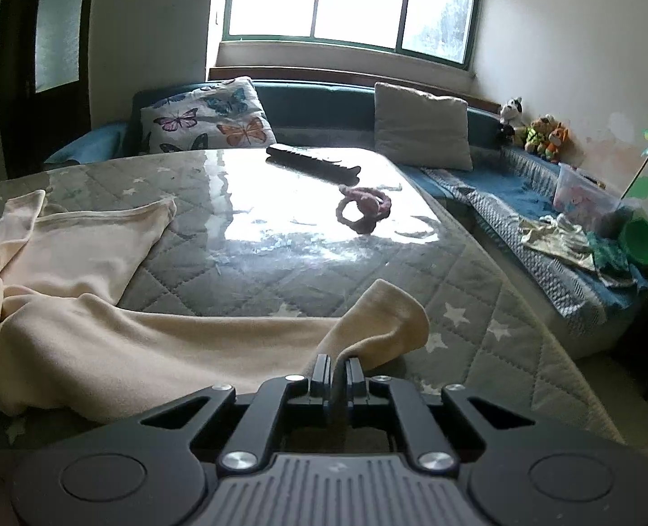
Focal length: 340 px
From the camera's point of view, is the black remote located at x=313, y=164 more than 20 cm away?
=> Yes.
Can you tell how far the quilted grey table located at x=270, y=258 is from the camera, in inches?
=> 11.4 in.
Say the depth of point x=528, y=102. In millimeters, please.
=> 1814 mm.
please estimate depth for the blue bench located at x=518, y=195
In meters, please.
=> 1.520 m.
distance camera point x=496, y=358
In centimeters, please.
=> 21.0 cm.
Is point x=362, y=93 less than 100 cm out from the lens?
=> No.
